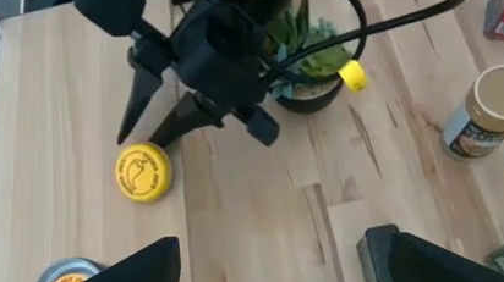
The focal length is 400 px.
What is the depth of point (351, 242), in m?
0.45
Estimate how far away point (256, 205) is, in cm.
48.1
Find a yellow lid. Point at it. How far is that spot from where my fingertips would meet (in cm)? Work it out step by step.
Where the fingertips would meet: pixel (288, 257), depth ≈ 11.0 cm
Yellow lid: pixel (143, 170), depth ≈ 33.6 cm
Ahead = object depth − fingertip depth = 33.6 − 11.0 = 22.6 cm
Right of the fingertips ≈ -10.1 cm
Down from the fingertips ≈ -3.4 cm
Distance = √(ahead² + right² + down²) = √(22.6² + (-10.1)² + (-3.4)²) = 25.0 cm
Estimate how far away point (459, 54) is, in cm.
50.2
